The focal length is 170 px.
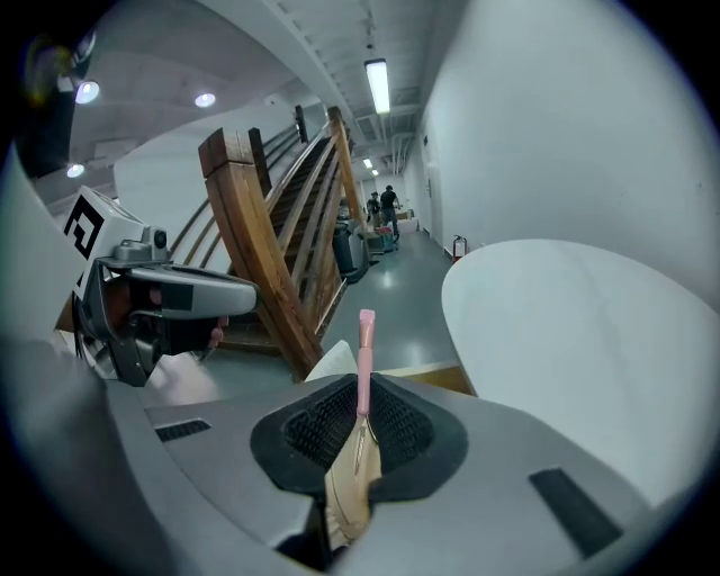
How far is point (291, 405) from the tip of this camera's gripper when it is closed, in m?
0.054

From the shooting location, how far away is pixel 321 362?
21.7 cm

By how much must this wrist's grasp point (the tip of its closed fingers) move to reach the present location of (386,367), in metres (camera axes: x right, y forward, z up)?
(0.140, 0.912, -0.429)

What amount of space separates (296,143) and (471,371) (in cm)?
517.6

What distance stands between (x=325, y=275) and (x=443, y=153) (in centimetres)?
202.4

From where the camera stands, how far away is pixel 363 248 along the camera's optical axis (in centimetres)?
230.2

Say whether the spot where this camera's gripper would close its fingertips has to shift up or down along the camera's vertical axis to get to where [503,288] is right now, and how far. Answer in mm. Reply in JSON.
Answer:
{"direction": "up", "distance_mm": 56}

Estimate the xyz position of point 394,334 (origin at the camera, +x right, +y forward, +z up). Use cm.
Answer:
(22.0, 126.0, -33.2)

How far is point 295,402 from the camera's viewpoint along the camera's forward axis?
61mm

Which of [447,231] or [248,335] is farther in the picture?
[447,231]

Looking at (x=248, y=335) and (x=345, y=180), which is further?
(x=345, y=180)

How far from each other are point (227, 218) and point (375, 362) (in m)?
1.100

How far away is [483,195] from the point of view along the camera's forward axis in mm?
1049

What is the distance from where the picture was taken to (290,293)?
77.8 cm

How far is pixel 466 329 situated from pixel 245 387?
4.648 ft

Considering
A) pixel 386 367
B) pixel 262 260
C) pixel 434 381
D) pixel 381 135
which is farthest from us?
pixel 381 135

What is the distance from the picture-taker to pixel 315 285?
1341 mm

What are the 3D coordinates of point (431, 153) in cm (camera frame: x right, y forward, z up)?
(104.0, 215.4, 216.4)

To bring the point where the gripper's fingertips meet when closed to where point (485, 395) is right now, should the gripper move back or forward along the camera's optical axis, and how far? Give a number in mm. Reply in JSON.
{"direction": "back", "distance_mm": 21}

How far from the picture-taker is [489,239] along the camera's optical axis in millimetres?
1084

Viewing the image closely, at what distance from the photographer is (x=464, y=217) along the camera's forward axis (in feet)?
4.979

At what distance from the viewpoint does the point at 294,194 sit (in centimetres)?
123.0

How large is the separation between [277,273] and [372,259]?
7.389 ft

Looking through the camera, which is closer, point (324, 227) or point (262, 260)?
point (262, 260)

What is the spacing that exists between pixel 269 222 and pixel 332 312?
3.539ft

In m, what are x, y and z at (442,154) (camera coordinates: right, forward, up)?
(0.967, 1.687, 1.706)

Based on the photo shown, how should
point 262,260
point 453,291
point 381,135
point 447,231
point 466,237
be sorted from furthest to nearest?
point 381,135 > point 447,231 > point 466,237 > point 262,260 > point 453,291
